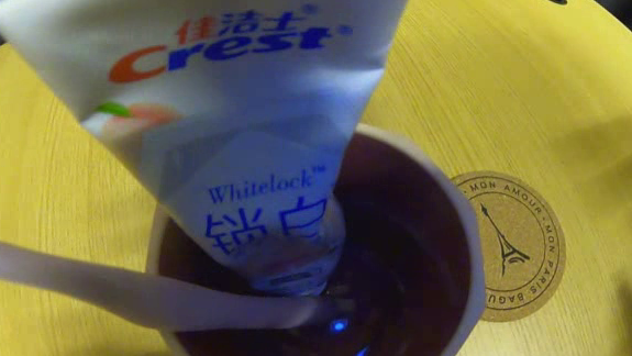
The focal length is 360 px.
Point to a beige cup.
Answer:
(401, 332)

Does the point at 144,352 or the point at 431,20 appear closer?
the point at 144,352

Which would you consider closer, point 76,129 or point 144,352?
point 144,352

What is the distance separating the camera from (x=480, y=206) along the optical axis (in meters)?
0.181

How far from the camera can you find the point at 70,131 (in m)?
0.205

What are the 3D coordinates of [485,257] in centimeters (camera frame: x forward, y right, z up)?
(16.7, 9.0, -4.6)

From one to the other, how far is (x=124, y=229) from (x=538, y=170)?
251mm

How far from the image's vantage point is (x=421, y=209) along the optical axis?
0.093 m

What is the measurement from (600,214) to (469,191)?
107mm

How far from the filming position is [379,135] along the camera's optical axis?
0.282 feet

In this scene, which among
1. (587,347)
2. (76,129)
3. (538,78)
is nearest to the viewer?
(587,347)

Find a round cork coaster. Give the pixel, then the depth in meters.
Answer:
[510,246], 0.170 meters

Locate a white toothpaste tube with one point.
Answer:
(230, 68)

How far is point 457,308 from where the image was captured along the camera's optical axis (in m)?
0.075

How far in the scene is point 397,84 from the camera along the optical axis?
0.221m

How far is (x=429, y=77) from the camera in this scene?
224 mm

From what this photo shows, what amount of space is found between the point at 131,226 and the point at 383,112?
0.165 meters

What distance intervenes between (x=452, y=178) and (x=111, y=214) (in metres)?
0.195

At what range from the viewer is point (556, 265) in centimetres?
16.4

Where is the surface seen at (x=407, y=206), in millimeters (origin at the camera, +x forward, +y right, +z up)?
(97, 26, -9)
